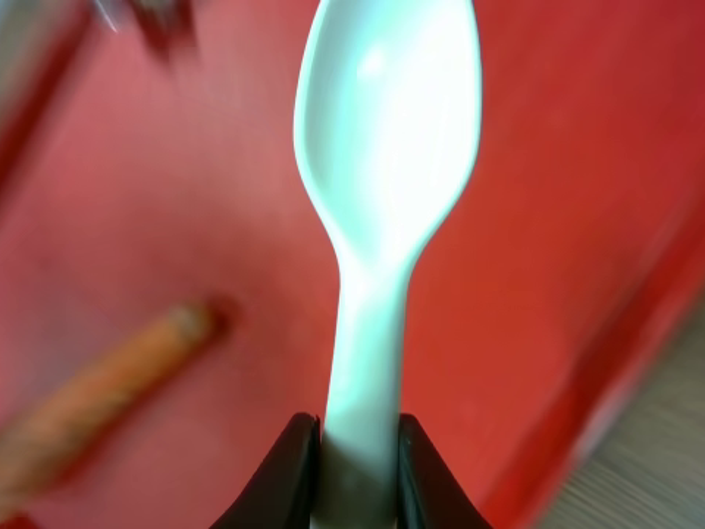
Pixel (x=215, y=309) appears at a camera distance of 22.4 cm.
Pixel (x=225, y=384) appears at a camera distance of 22.0 cm.
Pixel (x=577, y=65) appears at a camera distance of 19.6 cm.
